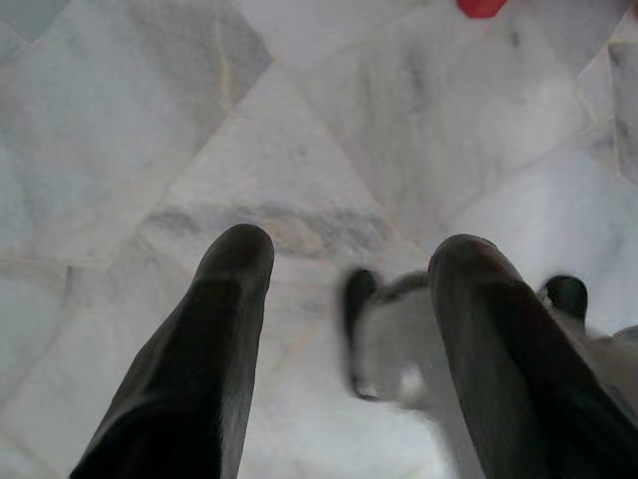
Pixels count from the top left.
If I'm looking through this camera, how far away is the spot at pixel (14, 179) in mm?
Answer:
About 679mm.
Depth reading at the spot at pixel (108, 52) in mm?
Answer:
About 680mm.
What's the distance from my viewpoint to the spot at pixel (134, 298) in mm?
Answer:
About 666mm.
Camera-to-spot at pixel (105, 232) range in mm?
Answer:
About 671mm.
